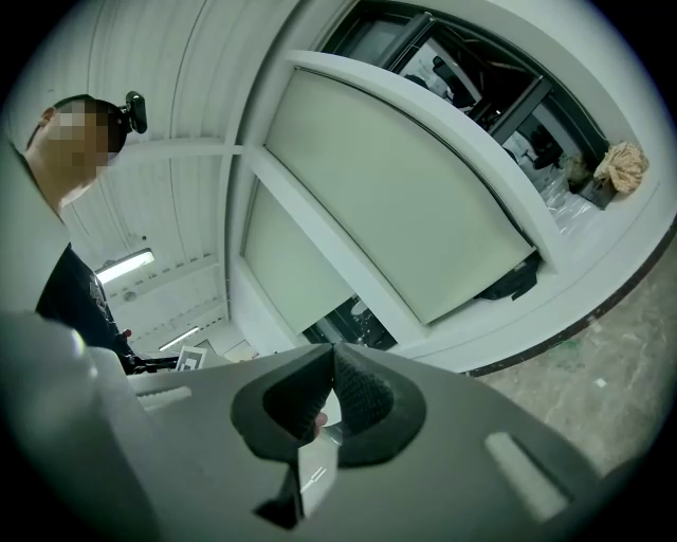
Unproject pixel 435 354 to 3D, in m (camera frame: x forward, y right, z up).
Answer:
(0.819, 0.603, -0.546)

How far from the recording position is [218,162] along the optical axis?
1.212 m

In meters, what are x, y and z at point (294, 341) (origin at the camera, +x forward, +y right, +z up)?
(2.053, -0.598, -1.055)

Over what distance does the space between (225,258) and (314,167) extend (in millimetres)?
2332

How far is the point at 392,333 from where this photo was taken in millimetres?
977

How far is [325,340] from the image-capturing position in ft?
6.843

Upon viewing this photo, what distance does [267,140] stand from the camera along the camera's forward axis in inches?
45.53

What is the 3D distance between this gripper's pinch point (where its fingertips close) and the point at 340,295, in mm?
1292

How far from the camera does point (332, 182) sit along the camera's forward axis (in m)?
0.969

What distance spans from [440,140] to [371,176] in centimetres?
40.6

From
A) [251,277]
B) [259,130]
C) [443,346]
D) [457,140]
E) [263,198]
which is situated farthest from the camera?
[251,277]

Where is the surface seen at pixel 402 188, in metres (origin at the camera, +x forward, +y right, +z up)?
(0.755, 0.341, 0.403)

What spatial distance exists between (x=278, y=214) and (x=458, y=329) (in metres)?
1.688

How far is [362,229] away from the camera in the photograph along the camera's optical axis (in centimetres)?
96.6

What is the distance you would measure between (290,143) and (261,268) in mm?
1553

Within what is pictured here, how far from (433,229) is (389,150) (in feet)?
1.551

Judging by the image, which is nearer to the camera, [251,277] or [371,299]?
[371,299]

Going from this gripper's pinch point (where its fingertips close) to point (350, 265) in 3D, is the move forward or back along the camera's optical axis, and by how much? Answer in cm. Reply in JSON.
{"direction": "forward", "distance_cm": 87.9}

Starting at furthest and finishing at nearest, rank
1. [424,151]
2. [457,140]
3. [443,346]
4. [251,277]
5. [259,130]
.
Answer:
[251,277] > [259,130] > [443,346] > [424,151] > [457,140]

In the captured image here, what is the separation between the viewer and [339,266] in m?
1.040

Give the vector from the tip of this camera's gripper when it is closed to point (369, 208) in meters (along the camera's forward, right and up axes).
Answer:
(0.788, 0.196, 0.392)

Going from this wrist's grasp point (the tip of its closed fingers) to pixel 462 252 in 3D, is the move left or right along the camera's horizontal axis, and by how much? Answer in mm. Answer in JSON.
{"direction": "right", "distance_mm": 640}

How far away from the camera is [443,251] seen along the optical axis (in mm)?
738

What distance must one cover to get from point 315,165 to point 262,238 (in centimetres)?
114.2

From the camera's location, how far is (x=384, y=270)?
0.975 meters

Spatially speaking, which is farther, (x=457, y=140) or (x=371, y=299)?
(x=371, y=299)
